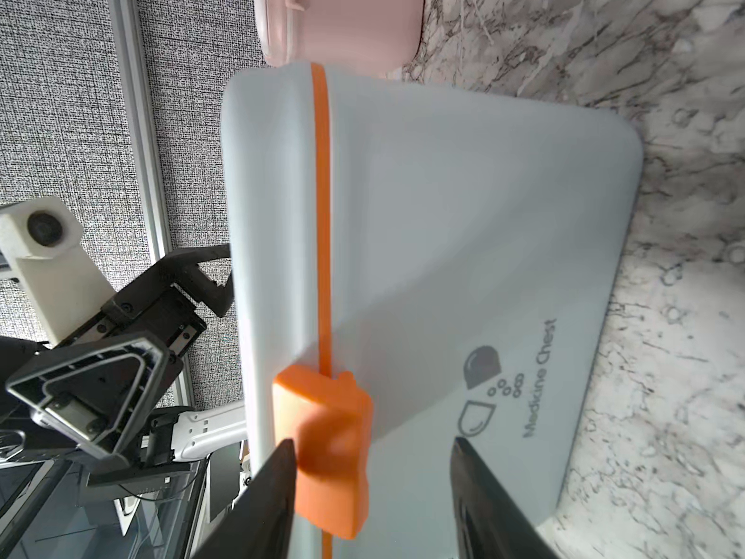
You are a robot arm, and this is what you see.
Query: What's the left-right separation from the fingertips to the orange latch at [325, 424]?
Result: It comes to 0.6 in left.
